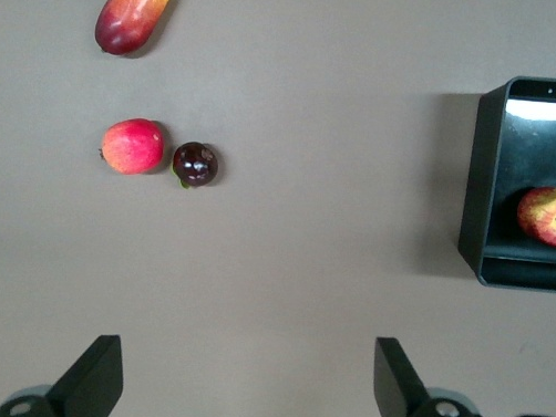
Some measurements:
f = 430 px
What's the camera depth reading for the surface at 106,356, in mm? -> 138 millimeters.
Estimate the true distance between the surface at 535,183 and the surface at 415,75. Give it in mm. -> 218 millimeters.
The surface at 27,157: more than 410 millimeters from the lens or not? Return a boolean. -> True
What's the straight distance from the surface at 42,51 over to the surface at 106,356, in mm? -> 607 millimeters.
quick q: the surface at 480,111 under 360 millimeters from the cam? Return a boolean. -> False
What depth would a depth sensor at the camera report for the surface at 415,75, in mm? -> 567 millimeters.
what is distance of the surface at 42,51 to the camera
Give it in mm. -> 601 millimeters.
